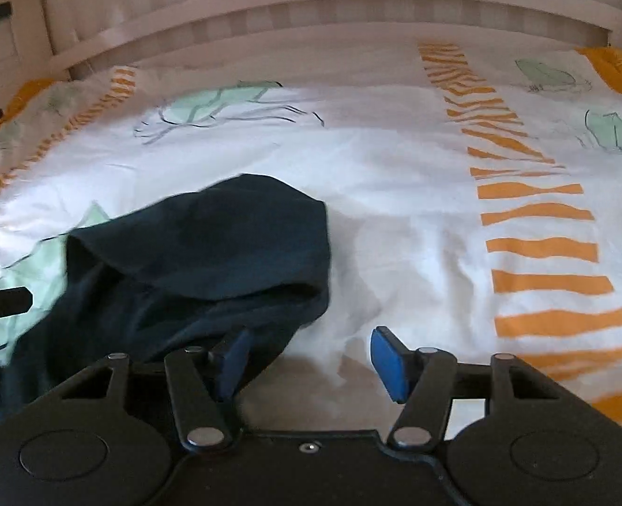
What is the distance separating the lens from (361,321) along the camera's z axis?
7.34 inches

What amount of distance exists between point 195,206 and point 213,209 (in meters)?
0.01

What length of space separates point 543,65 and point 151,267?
2.533 ft

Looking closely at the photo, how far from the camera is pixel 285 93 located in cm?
49.1

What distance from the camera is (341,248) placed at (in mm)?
235

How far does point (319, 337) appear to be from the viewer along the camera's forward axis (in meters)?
0.18

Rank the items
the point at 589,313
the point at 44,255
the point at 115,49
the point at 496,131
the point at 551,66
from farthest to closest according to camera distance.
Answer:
the point at 115,49
the point at 551,66
the point at 496,131
the point at 44,255
the point at 589,313

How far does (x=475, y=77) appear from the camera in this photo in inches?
19.70

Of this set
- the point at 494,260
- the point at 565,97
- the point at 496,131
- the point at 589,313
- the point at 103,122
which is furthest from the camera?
the point at 103,122

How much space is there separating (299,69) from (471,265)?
1.769 feet

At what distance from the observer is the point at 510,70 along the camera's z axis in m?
0.52

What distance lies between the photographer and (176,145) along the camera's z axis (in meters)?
0.38

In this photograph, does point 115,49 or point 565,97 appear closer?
point 565,97

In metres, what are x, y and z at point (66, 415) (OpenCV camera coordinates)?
(-0.050, 0.033, 0.053)

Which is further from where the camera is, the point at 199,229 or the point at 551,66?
the point at 551,66

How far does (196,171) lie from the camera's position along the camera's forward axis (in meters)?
0.34

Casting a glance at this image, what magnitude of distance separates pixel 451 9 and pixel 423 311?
81.7 centimetres

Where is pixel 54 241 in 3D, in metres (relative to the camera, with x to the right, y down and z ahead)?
(-0.286, -0.013, 0.315)

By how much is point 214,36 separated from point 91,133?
450mm

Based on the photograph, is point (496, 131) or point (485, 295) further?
point (496, 131)

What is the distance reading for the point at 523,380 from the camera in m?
0.07

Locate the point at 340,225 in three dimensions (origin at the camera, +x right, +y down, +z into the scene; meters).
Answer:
(0.021, -0.020, 0.254)

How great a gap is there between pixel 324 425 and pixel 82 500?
12.3cm
